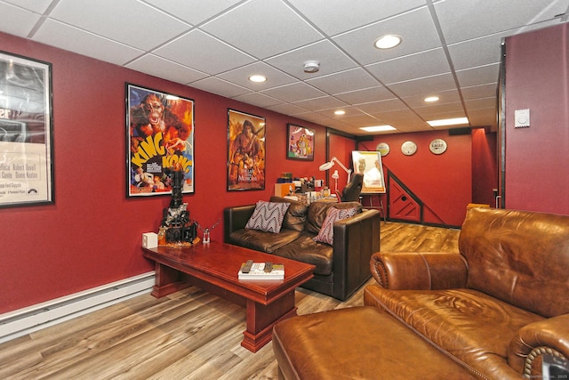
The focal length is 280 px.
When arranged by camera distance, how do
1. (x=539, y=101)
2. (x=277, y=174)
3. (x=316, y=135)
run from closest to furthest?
(x=539, y=101) → (x=277, y=174) → (x=316, y=135)

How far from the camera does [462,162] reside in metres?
6.15

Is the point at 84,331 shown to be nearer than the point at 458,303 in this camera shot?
No

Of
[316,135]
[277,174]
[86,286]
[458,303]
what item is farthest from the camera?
[316,135]

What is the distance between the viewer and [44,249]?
227 centimetres

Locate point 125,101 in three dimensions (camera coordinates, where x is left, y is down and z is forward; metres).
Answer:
(1.54, -0.86, 2.69)

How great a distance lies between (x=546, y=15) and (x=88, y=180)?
12.0 feet

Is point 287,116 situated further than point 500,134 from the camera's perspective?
Yes

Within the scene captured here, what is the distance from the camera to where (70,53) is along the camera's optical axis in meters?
2.34

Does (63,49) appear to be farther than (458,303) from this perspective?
Yes

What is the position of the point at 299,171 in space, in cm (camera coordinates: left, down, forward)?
(-28, -36, 530)

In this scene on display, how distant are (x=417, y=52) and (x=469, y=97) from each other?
1.89 m

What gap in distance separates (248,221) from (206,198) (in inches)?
27.2

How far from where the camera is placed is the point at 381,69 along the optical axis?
2729mm

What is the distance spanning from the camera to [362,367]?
1.09 m

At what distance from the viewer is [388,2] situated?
1.66 metres

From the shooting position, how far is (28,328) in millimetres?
2152

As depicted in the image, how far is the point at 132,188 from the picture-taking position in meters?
2.78

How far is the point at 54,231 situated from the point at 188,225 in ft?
3.70

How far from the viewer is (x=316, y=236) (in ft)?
10.8

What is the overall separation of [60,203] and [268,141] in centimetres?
284

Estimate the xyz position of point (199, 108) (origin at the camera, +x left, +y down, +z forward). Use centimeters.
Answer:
(104, -100, 340)

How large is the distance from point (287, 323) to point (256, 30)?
1937 mm
